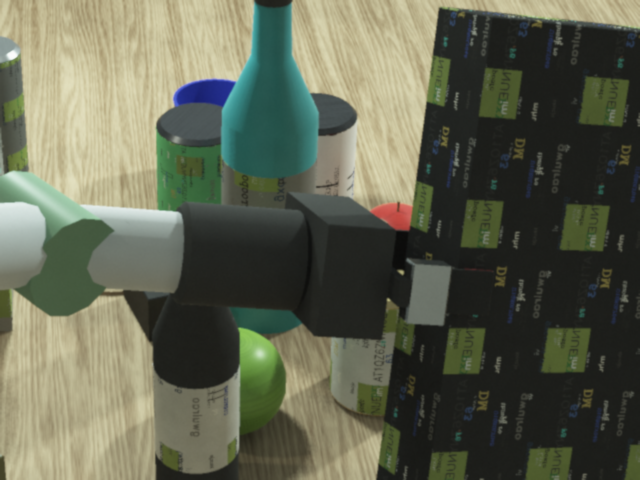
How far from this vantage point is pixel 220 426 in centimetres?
113.5

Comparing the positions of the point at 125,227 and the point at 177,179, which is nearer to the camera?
the point at 125,227

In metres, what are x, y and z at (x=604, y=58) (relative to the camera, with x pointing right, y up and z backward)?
(0.149, 0.095, -0.859)

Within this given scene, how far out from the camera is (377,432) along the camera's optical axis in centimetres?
125.7

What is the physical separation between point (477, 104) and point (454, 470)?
0.642 ft

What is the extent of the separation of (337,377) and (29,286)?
0.50 meters

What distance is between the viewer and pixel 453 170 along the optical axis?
853 millimetres

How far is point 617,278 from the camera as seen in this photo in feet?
2.94

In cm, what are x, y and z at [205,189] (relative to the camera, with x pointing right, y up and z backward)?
(-9.9, 4.4, -142.5)

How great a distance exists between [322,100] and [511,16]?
629mm

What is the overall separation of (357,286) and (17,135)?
750mm

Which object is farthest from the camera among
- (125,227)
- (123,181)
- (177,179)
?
(123,181)

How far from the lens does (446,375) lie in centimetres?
85.9

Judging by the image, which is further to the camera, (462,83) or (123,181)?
(123,181)

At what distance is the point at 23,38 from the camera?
1794 mm

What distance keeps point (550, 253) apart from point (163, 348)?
1.087ft

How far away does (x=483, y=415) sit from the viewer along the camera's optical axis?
2.870ft

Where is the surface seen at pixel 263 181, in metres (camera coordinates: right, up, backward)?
(-0.044, 0.045, -1.277)

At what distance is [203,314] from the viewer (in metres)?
1.09

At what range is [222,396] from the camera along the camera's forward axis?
3.680ft

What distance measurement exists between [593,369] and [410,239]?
124mm

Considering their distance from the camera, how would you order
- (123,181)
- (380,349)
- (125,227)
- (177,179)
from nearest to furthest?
(125,227) < (380,349) < (177,179) < (123,181)

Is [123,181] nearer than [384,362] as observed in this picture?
No
